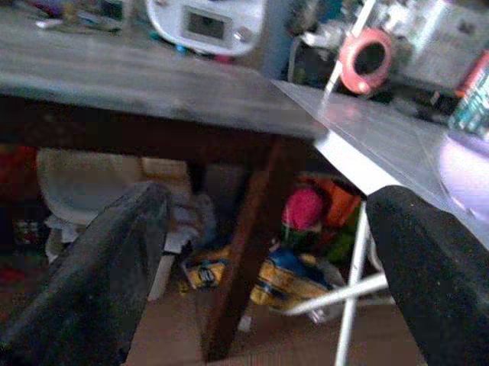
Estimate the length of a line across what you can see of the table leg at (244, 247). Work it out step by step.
Real size: about 7.1 cm
Edges: (231, 243), (267, 255)
Size in the image = sqrt((267 - 231)^2 + (255 - 243)^2) = 38 px
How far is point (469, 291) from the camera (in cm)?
5.8
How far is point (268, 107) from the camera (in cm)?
47.0
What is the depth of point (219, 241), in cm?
92.3
